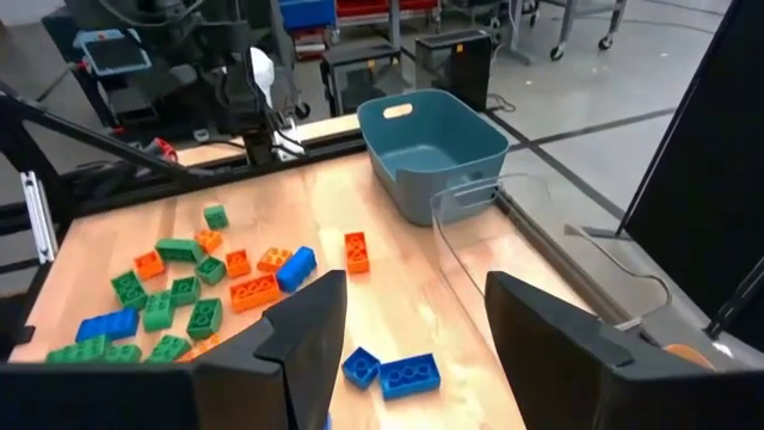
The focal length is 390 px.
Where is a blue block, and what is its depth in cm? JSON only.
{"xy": [410, 375], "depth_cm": 42.8}
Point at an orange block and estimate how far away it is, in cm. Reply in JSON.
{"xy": [253, 293], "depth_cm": 52.1}
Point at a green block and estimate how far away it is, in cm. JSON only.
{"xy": [205, 320], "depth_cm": 49.4}
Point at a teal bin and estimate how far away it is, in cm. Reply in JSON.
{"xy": [438, 149], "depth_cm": 80.2}
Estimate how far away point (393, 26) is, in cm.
355.1
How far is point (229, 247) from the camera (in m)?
0.62
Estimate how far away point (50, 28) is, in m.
2.11
